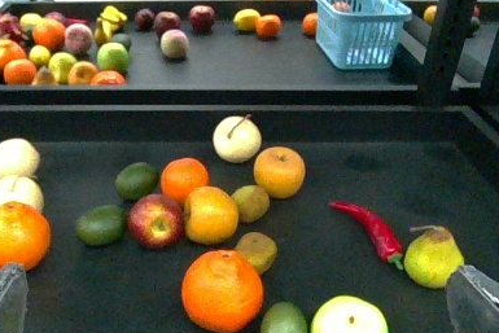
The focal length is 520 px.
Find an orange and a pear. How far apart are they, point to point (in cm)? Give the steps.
Orange: pixel (220, 290), depth ≈ 60.2 cm
Pear: pixel (434, 254), depth ≈ 67.3 cm
Difference in the image plane ≈ 28.6 cm
Depth difference = 67.3 − 60.2 = 7.1 cm
Straight-line distance = √(difference in the image plane² + depth difference²) = √(28.6² + 7.1²) = 29.5 cm
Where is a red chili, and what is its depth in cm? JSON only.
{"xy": [367, 227], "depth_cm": 79.0}
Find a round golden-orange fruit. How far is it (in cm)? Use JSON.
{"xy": [213, 215], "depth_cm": 75.4}
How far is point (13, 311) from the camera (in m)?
0.093
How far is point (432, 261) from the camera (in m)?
0.673
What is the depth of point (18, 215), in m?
0.701
